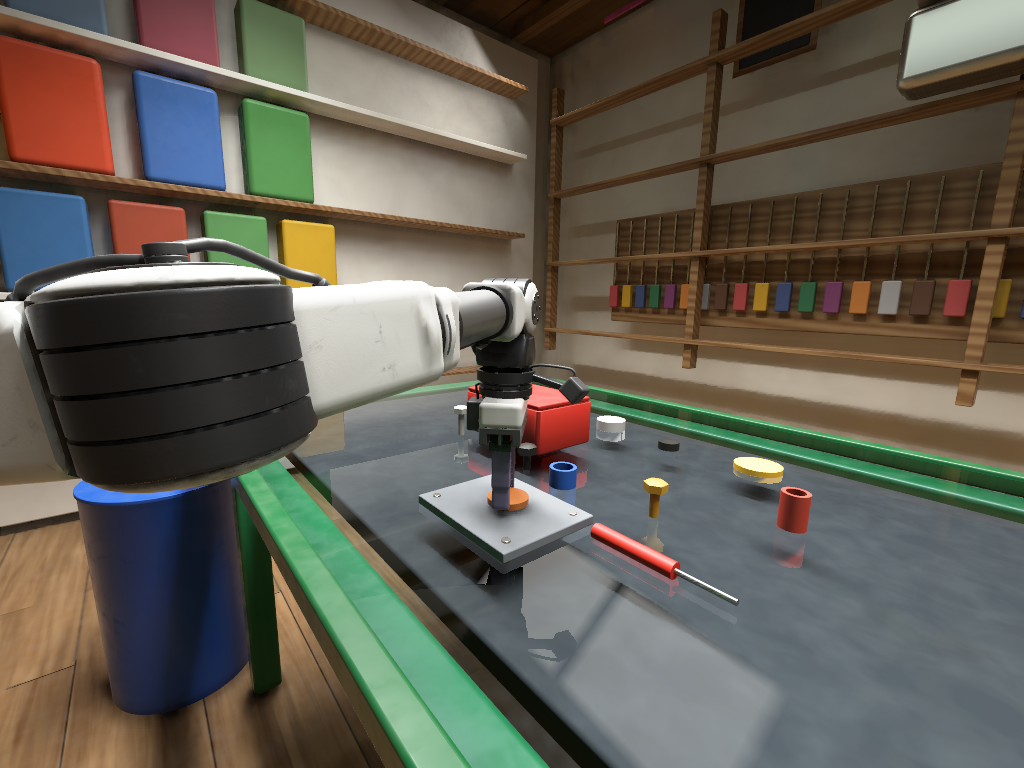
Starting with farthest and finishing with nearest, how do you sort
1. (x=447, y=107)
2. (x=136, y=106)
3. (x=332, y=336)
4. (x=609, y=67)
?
(x=609, y=67) > (x=447, y=107) > (x=136, y=106) > (x=332, y=336)

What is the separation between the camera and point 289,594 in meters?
1.682

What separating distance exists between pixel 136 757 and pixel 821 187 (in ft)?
11.497

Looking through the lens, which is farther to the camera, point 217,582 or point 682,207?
point 682,207

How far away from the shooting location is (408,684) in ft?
1.024

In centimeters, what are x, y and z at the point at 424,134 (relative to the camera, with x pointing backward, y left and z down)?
(-285.9, 55.0, -156.9)

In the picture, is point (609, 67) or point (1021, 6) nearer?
point (1021, 6)

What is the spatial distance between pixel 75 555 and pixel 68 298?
100.03 inches

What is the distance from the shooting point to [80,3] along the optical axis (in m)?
1.841

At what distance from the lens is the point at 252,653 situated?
48.29 inches

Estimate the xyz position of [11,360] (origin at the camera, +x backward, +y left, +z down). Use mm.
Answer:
(-167, 184, -9)

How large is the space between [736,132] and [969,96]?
1214 millimetres

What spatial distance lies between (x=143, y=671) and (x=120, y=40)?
2.396m

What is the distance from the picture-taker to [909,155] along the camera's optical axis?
7.129 ft

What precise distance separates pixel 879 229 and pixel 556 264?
1.897 meters

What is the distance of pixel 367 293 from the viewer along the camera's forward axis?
242 mm

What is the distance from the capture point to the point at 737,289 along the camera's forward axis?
2541mm

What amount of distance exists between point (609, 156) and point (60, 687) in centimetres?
395.6

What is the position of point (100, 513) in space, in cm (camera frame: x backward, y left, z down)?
(-108.2, 97.9, 30.8)

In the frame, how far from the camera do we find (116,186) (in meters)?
2.015

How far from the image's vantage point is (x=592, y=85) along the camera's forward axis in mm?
3539

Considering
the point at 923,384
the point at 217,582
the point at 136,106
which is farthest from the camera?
the point at 923,384

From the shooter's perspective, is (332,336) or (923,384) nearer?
(332,336)
